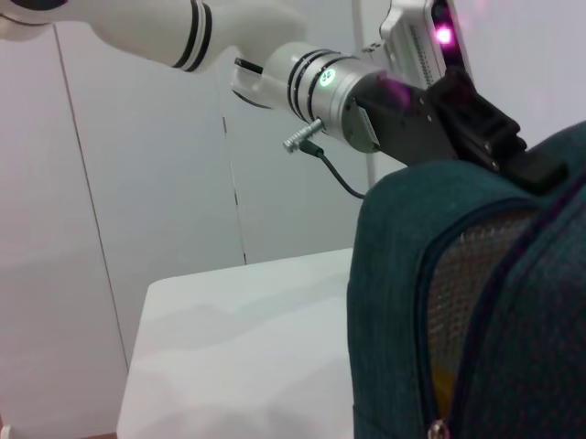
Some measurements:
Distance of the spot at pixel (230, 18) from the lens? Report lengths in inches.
20.0 in
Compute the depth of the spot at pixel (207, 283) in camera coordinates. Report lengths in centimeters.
79.5 cm
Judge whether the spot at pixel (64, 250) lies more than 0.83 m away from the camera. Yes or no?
Yes
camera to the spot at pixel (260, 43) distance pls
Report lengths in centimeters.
52.6 cm
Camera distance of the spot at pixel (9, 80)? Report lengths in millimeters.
1341 mm
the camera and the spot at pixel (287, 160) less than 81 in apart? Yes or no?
Yes
